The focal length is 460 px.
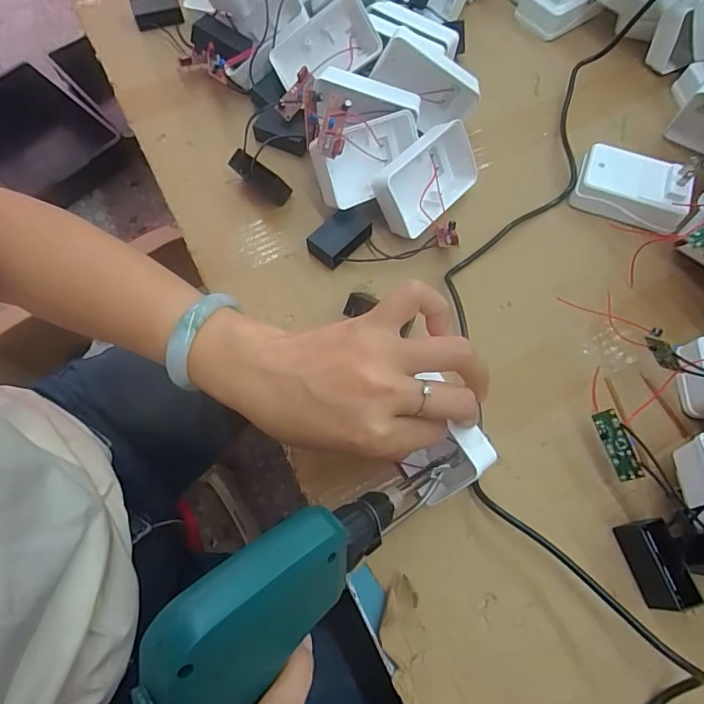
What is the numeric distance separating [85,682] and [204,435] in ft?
0.76

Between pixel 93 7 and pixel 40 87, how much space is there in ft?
4.13

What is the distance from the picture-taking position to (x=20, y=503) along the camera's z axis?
252 millimetres

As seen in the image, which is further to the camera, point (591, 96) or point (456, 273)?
point (591, 96)

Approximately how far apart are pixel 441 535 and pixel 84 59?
5.610 ft

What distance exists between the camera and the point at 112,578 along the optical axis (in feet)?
1.08

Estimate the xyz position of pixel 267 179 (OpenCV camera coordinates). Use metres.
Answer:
(-0.074, -0.152, 0.405)

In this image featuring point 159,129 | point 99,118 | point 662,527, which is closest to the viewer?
point 662,527

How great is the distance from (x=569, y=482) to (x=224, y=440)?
0.34 m

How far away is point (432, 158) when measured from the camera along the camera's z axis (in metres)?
0.39

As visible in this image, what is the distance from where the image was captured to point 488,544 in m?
0.30

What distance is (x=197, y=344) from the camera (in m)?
0.26

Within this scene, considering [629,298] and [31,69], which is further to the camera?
[31,69]

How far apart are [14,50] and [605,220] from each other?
6.513ft

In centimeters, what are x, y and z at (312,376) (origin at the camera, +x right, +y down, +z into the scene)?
(-2.0, 1.2, 23.2)

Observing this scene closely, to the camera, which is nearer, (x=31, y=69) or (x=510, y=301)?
(x=510, y=301)

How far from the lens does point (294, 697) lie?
18.6 centimetres

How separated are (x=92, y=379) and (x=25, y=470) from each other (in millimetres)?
259

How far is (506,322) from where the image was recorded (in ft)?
1.18

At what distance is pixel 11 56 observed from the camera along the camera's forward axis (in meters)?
1.53

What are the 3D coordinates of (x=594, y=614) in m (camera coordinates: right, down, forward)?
(0.147, 0.159, 0.280)

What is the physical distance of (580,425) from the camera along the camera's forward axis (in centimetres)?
32.7

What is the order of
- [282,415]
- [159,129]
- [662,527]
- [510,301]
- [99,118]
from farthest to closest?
[99,118] → [159,129] → [510,301] → [662,527] → [282,415]
